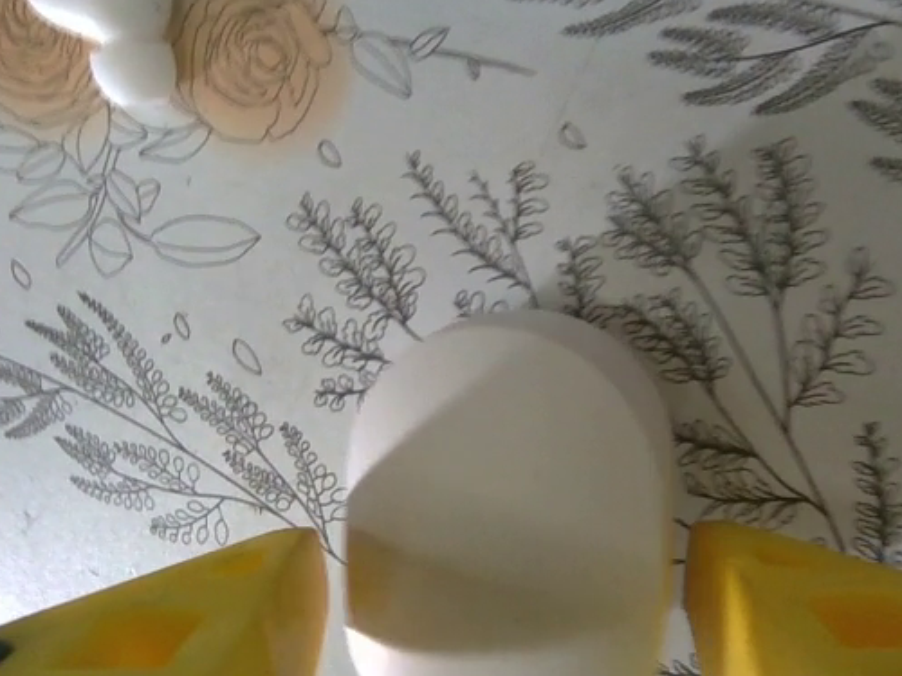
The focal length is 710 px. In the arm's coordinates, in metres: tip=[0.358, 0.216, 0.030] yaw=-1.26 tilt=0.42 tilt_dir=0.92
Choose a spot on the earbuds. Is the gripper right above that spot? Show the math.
Earbuds: pixel (96, 18)
Going straight down, the gripper lands at: (506, 559)
Gap right in the picture ≈ -0.061 m
Gap up in the picture ≈ 0.075 m
Picture right, in the arm's axes = (cos(yaw), sin(yaw)) = (cos(-1.26), sin(-1.26)) = (0.306, -0.952)
Picture up, in the arm's axes = (-sin(yaw), cos(yaw)) = (0.952, 0.306)
Move = gap right · picture right + gap up · picture up = -0.061 · (0.306, -0.952) + 0.075 · (0.952, 0.306) = (0.053, 0.081) m
Target = tip + move = (0.358, 0.216) + (0.053, 0.081) = (0.411, 0.297) m
Distance to move = √(0.053² + 0.081²) = 0.097 m
Lined up (within 0.02 m)? 0.097 ≥ 0.02, so no
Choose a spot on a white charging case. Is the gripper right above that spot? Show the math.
White charging case: pixel (507, 456)
Going straight down, the gripper lands at: (506, 559)
Gap right in the picture ≈ 0.002 m
Gap up in the picture ≈ 0.016 m
Picture right, in the arm's axes = (cos(yaw), sin(yaw)) = (cos(-1.26), sin(-1.26)) = (0.306, -0.952)
Picture up, in the arm's axes = (-sin(yaw), cos(yaw)) = (0.952, 0.306)
Move = gap right · picture right + gap up · picture up = 0.002 · (0.306, -0.952) + 0.016 · (0.952, 0.306) = (0.016, 0.003) m
Target = tip + move = (0.358, 0.216) + (0.016, 0.003) = (0.374, 0.219) m
Distance to move = √(0.016² + 0.003²) = 0.016 m
Lined up (within 0.02 m)? 0.016 < 0.02, so yes
